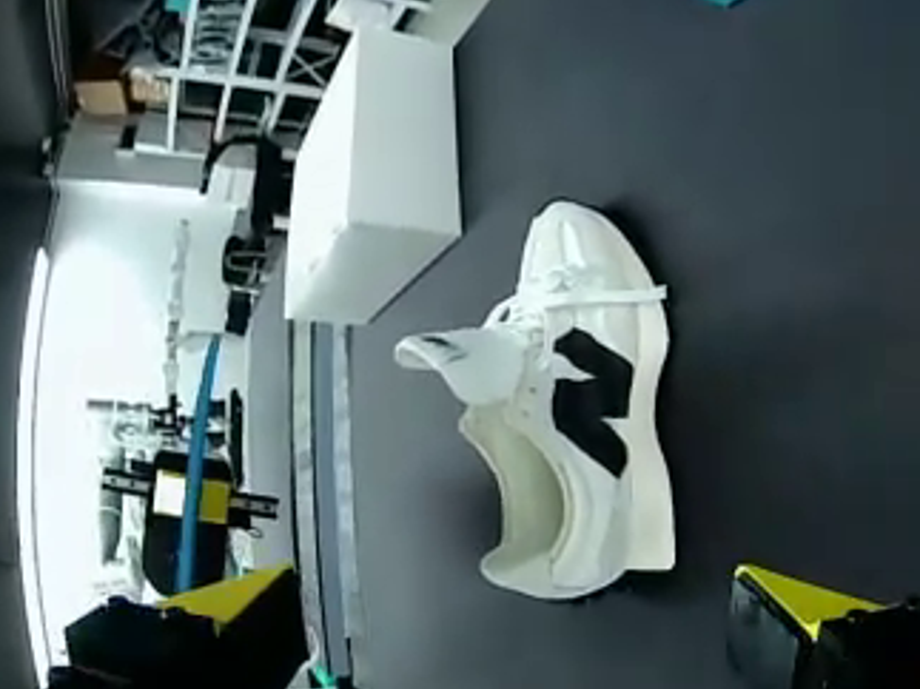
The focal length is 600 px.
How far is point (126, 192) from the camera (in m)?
4.165
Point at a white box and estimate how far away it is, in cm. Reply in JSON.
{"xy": [377, 212], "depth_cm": 63.7}
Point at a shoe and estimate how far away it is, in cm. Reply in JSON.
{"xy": [553, 377], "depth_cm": 38.0}
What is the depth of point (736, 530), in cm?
34.4
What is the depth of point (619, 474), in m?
0.376
